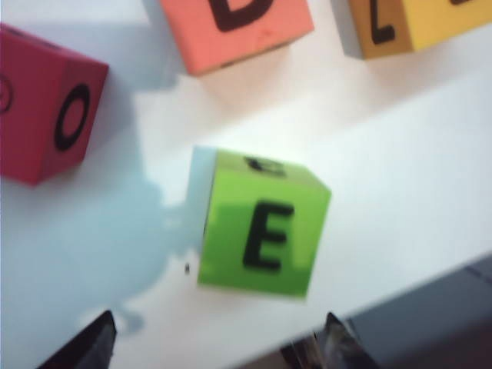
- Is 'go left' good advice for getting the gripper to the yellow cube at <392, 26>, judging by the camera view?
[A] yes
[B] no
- [B] no
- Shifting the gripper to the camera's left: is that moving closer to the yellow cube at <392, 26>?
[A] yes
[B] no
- [B] no
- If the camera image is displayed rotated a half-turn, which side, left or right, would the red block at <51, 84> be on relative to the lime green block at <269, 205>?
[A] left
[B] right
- [B] right
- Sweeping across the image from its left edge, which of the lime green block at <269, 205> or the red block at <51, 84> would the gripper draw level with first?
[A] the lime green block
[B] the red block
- [B] the red block
